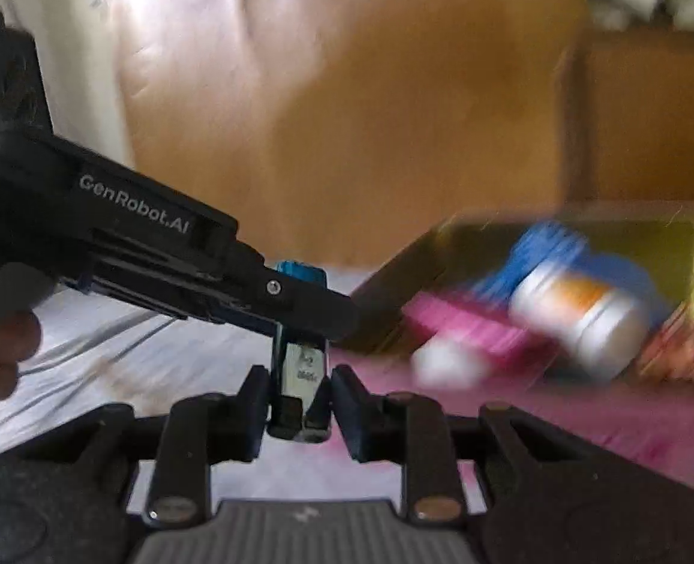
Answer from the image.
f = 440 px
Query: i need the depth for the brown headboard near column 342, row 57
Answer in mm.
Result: 457
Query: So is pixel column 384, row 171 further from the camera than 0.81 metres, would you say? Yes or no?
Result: no
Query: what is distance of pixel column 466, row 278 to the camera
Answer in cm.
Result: 46.9
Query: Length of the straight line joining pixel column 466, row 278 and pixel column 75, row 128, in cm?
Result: 82.6
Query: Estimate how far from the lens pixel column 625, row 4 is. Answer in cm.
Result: 30.6
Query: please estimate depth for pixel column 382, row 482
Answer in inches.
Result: 8.9
